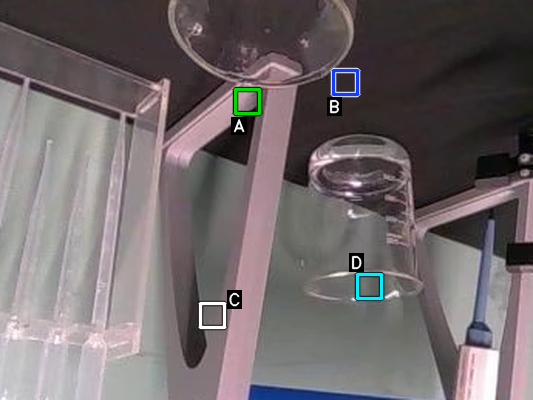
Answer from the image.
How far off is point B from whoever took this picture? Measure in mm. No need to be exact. 419
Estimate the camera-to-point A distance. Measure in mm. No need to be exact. 420
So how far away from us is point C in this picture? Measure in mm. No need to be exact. 465
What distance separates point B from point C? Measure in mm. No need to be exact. 200
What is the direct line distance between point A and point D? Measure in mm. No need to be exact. 198
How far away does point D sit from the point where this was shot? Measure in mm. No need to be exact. 515
